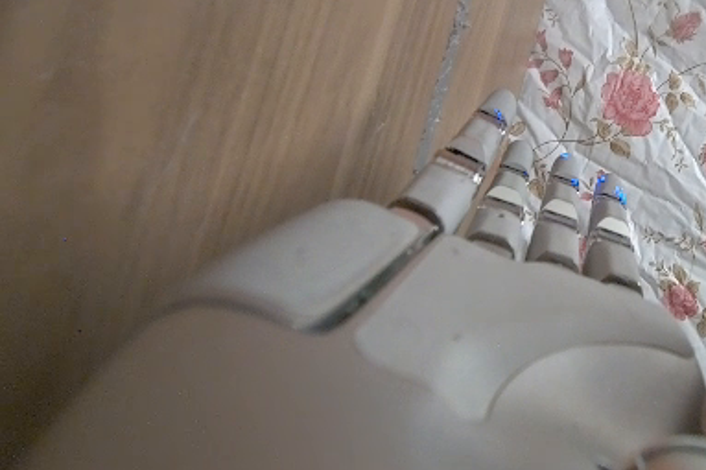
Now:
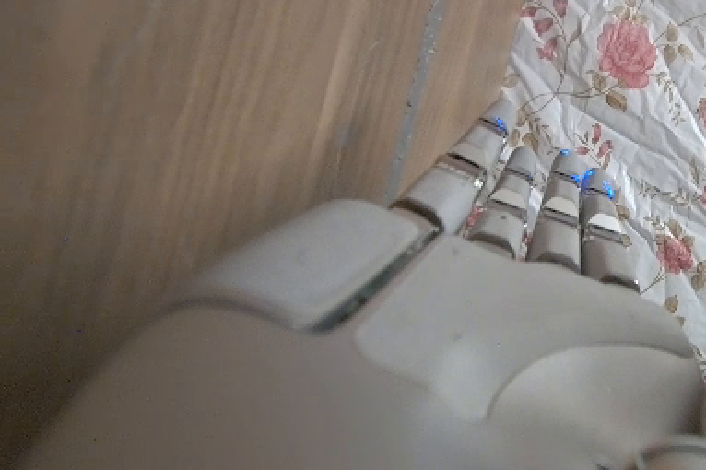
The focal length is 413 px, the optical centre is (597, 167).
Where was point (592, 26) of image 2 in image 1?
[596, 76]
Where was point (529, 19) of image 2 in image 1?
[536, 70]
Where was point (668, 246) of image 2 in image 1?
[673, 291]
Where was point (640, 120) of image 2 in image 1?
[643, 166]
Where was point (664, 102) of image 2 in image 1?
[667, 148]
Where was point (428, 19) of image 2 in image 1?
[434, 91]
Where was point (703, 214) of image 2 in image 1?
out of view
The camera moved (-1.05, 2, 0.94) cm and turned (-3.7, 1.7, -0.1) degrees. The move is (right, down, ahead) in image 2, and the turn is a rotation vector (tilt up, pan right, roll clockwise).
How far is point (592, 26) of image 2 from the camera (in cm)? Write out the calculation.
Match in image 1: (596, 76)
Lens distortion: small, but non-square pixels can throw off triangulation
Depth by eye: about 51.9 cm
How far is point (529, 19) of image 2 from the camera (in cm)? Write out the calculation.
Match in image 1: (536, 70)
Lens distortion: small, but non-square pixels can throw off triangulation
Depth by eye: about 51.3 cm
